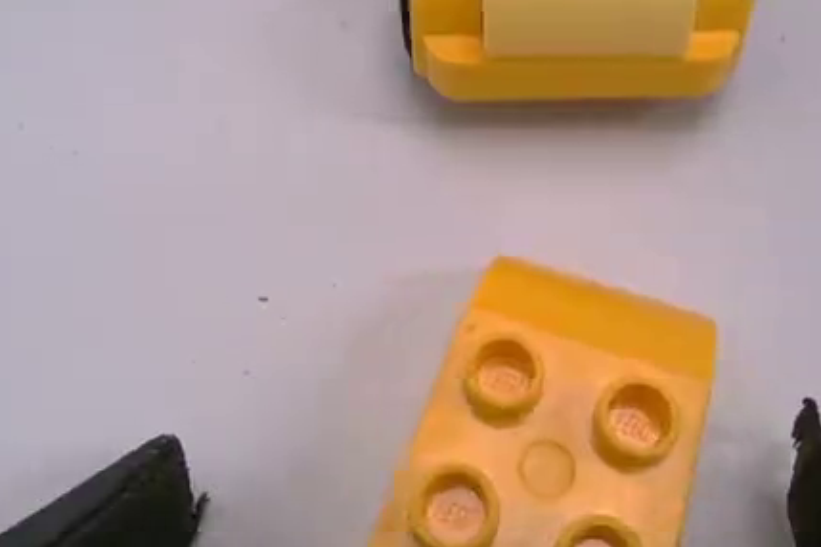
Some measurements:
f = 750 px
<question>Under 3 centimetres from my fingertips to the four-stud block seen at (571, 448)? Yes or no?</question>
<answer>yes</answer>
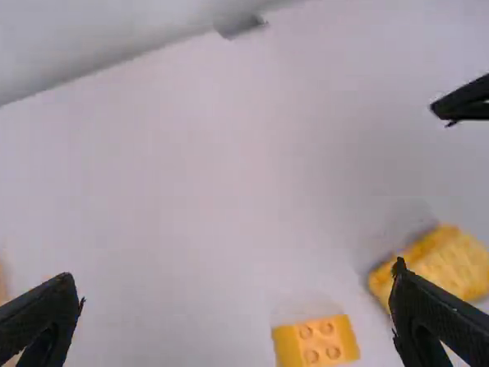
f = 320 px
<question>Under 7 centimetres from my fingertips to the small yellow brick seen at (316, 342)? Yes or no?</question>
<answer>no</answer>
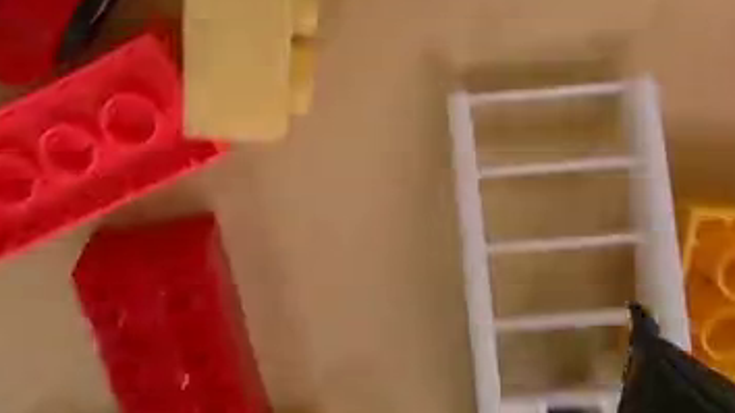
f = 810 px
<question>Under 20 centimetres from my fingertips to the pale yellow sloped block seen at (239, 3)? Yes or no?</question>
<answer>yes</answer>
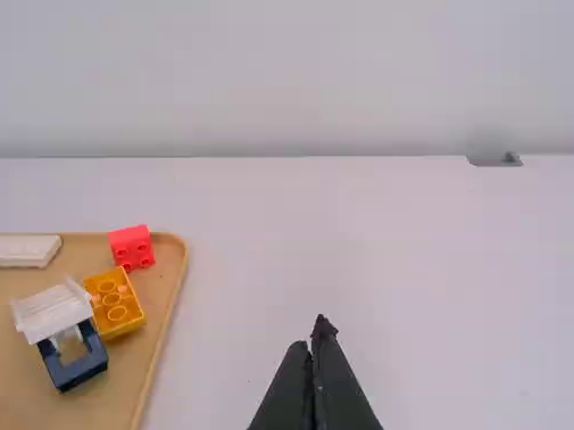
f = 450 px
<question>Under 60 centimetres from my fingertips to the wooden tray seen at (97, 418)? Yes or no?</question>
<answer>yes</answer>
